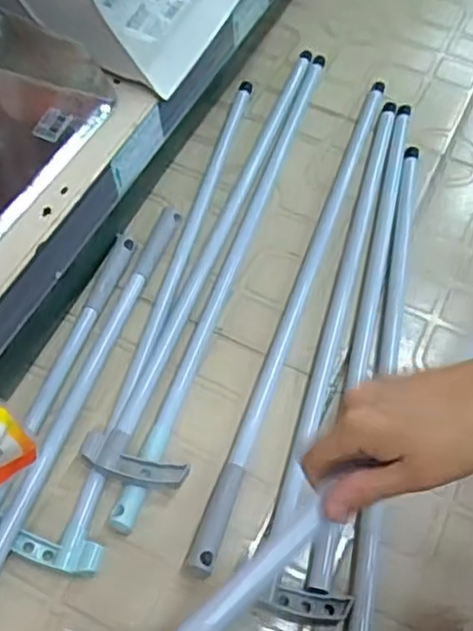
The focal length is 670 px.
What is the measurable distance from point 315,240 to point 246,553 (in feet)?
1.296

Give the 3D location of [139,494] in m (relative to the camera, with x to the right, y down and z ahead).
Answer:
(-0.088, 0.164, 0.593)

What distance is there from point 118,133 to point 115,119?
0.013 meters

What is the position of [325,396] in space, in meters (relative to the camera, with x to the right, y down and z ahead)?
(0.091, 0.088, 0.721)

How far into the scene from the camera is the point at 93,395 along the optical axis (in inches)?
26.46

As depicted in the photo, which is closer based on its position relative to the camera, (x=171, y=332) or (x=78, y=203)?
(x=78, y=203)

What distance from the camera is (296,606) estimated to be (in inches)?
22.54

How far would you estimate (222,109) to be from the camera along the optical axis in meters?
0.886

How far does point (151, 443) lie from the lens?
62.3 centimetres

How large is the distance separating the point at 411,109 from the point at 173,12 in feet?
1.187

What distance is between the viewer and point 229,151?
858 mm

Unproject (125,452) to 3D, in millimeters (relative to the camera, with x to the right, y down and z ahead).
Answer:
(-103, 128, 604)

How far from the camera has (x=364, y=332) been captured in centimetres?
76.8

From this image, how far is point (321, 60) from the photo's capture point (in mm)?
983

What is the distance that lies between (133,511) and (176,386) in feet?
0.487

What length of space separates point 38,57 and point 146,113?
123 mm

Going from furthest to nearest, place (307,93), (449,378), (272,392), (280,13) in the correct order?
(280,13), (307,93), (272,392), (449,378)

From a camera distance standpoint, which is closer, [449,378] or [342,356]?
[449,378]

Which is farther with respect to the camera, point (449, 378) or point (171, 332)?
point (171, 332)

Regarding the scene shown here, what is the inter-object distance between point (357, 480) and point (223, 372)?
364mm

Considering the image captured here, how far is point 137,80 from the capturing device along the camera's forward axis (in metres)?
0.701

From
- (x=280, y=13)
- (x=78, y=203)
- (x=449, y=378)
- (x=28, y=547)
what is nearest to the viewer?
(x=449, y=378)

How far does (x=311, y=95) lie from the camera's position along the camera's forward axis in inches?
36.84
